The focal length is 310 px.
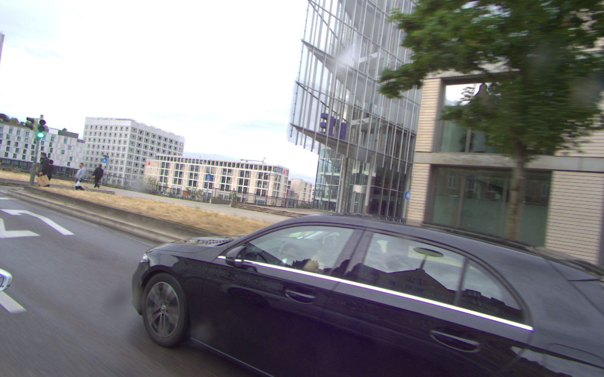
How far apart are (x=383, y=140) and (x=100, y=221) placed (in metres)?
32.0

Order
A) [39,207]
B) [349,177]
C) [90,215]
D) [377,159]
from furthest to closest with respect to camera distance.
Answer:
[349,177] > [377,159] > [39,207] > [90,215]

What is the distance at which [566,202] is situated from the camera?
11.0 meters

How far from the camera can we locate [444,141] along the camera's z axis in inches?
554

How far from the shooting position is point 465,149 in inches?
592

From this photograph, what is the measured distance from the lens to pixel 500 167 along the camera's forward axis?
40.0ft

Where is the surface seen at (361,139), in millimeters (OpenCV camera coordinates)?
(7237, -6862, 38569)

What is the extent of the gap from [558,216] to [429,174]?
15.2ft

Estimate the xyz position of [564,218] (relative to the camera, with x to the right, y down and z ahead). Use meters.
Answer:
(9.25, 0.72, 10.99)

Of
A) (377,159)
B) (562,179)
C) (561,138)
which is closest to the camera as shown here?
(561,138)

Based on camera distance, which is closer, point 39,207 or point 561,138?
point 561,138

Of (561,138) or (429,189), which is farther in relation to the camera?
(429,189)

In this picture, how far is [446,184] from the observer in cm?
1439

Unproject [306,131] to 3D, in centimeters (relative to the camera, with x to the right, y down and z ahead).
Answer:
(28, -585, 2870)

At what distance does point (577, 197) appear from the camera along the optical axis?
35.7ft

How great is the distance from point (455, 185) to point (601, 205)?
522 cm

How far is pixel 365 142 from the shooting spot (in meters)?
38.4

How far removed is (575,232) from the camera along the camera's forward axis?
35.5 ft

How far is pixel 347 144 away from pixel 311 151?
3850 millimetres

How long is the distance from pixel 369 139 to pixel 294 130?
9916 millimetres

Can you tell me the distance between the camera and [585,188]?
10.8 m

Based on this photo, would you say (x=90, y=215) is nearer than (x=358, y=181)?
Yes

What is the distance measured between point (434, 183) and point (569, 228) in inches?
189
